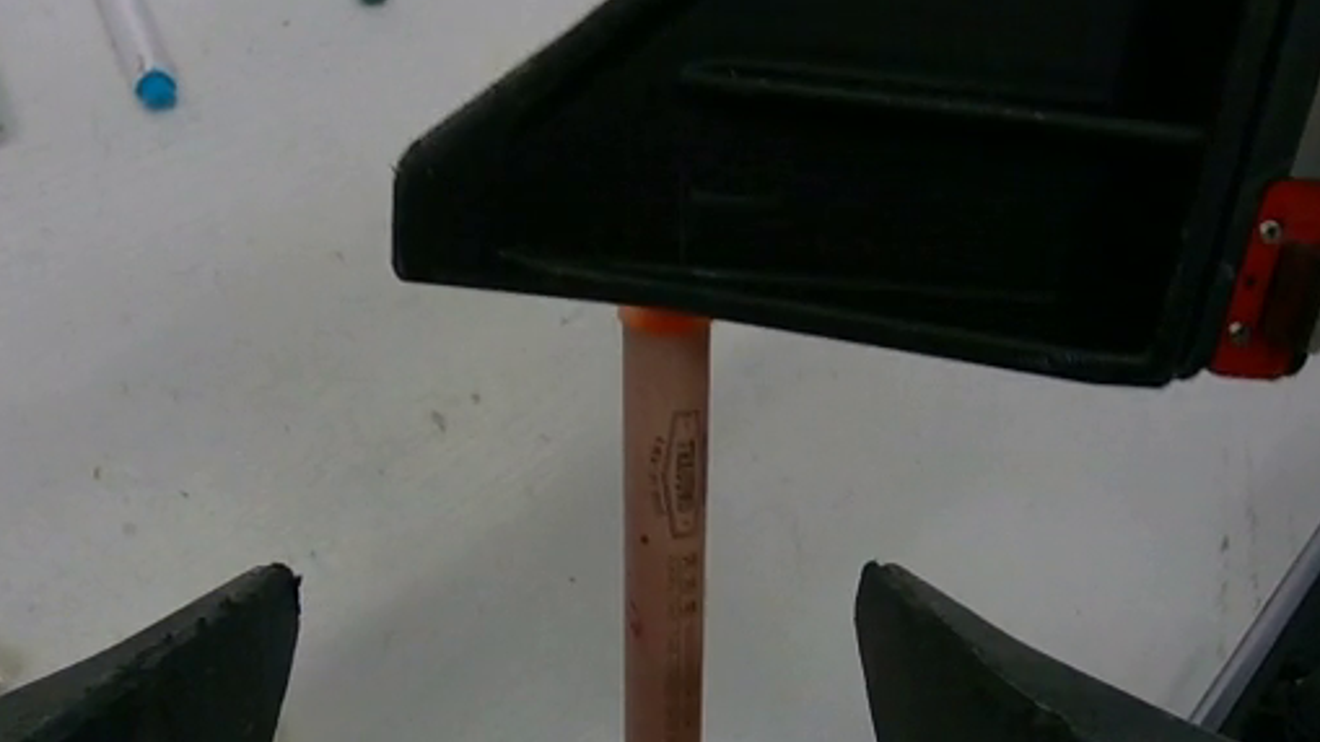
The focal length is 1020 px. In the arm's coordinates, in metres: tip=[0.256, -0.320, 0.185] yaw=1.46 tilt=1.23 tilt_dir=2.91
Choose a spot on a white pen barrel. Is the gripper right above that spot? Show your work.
White pen barrel: pixel (130, 32)
Going straight down, the gripper lands at: (590, 585)
Gap right in the image ≈ -0.112 m
Gap up in the image ≈ 0.206 m
Image right, in the arm's axes = (cos(yaw), sin(yaw)) = (cos(1.46), sin(1.46)) = (0.111, 0.994)
Image up, in the arm's axes = (-sin(yaw), cos(yaw)) = (-0.994, 0.111)
Move = gap right · image right + gap up · image up = -0.112 · (0.111, 0.994) + 0.206 · (-0.994, 0.111) = (-0.217, -0.088) m
Target = tip + move = (0.256, -0.320) + (-0.217, -0.088) = (0.039, -0.408) m
Length of the move = √((-0.217)² + (-0.088)²) = 0.234 m
Lined up (within 0.02 m)? 0.234 ≥ 0.02, so no
